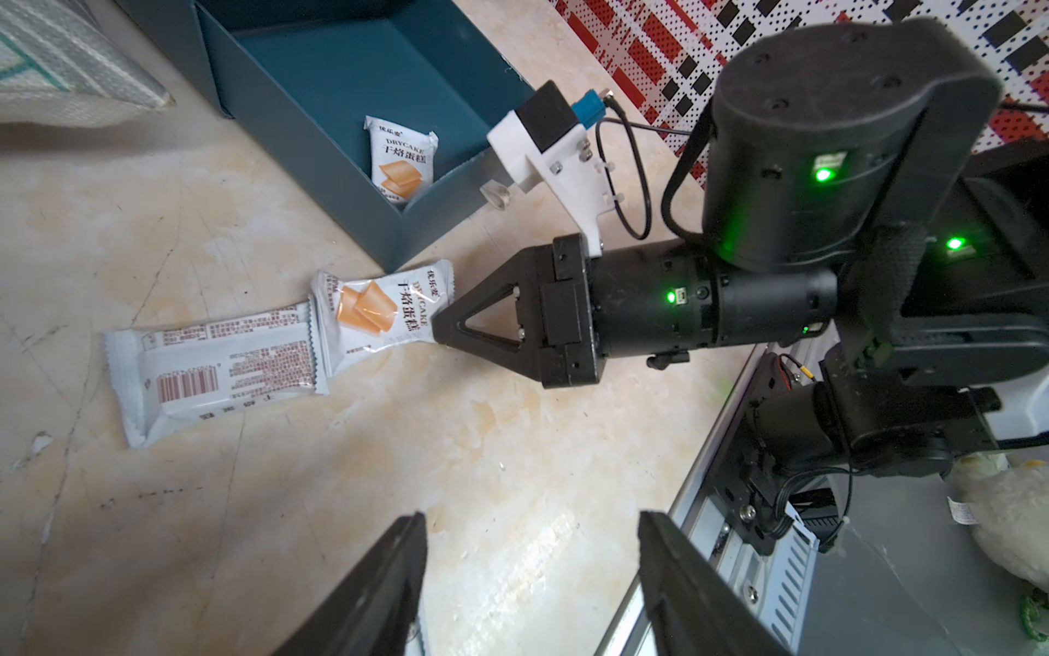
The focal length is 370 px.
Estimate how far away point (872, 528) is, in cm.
36.1
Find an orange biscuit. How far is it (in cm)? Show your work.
Position in the image: (377, 306)
Opposite edges: (363, 294), (393, 321)
Size in the image = sqrt((393 - 363)**2 + (321 - 294)**2) = 40 px
Actual size ~ 2.3 cm
Depth = focal length * actual size / size in the image = 370 * 2.3 / 40 = 21.3 cm
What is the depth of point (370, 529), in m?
0.187
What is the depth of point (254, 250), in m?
0.217
